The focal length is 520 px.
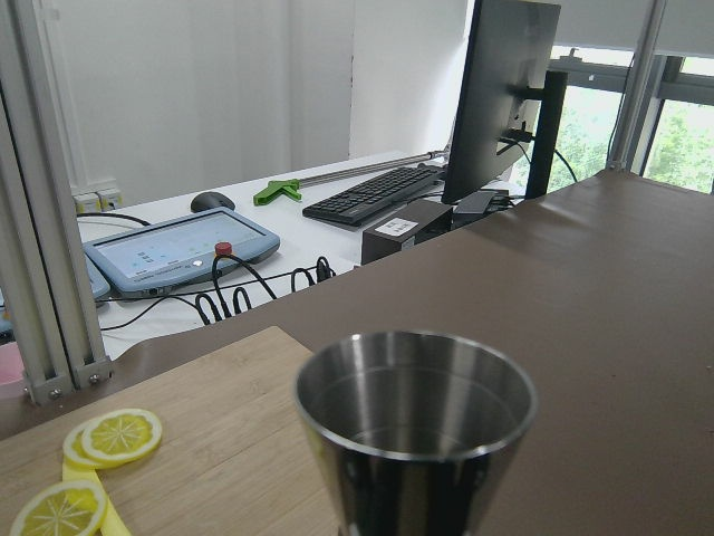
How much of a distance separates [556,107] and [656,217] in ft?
0.91

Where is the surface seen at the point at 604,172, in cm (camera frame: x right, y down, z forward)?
(57.4, -22.9, 120.8)

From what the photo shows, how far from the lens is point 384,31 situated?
2.23 m

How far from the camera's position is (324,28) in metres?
2.21

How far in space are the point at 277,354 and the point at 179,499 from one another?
176 millimetres

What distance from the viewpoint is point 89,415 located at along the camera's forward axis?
428 mm

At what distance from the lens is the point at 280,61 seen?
7.760 ft

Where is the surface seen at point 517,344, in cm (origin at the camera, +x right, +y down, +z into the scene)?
(17.7, 8.2, 57.7)

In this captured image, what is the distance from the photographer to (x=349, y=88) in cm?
222.2

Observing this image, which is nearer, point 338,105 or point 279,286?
point 279,286

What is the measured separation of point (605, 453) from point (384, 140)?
7.161 ft

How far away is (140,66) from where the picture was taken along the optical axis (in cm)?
226.4

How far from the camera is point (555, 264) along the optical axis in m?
0.77

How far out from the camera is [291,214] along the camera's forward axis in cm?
115.9

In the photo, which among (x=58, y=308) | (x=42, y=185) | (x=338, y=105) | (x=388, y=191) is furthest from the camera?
(x=338, y=105)

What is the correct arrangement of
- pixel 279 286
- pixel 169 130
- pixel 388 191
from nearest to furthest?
pixel 279 286, pixel 388 191, pixel 169 130

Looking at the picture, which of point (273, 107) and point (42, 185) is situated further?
point (273, 107)

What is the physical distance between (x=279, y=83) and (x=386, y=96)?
19.68 inches

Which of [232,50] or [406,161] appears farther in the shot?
[232,50]

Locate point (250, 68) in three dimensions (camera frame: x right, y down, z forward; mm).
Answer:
(-514, -971, 2491)

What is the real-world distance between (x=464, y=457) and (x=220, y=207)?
1.00m

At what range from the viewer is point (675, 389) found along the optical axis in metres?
0.52

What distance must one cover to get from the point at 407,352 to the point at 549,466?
10.08 inches
